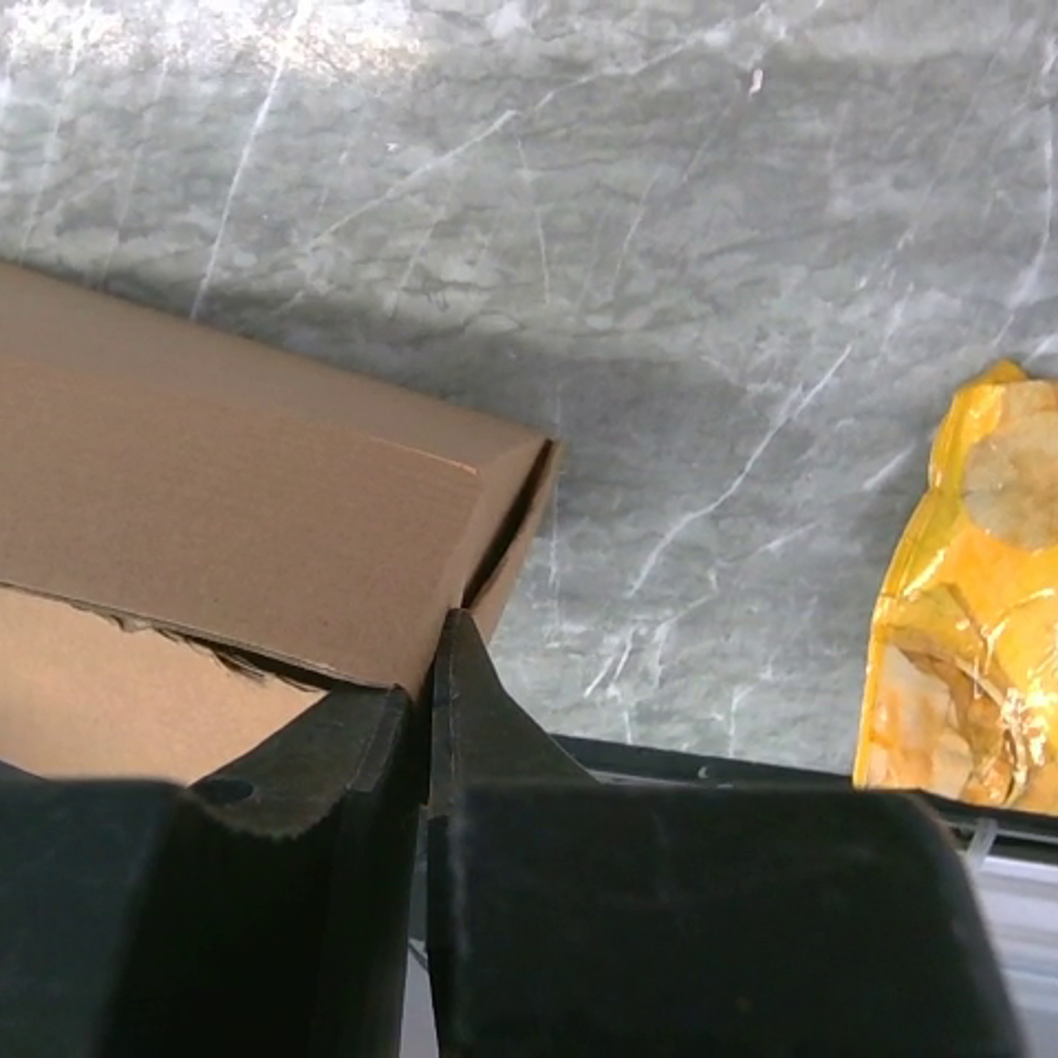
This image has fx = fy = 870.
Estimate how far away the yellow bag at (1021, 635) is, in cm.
32.8
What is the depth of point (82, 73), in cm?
32.8
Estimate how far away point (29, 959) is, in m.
0.030
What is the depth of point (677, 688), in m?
0.391
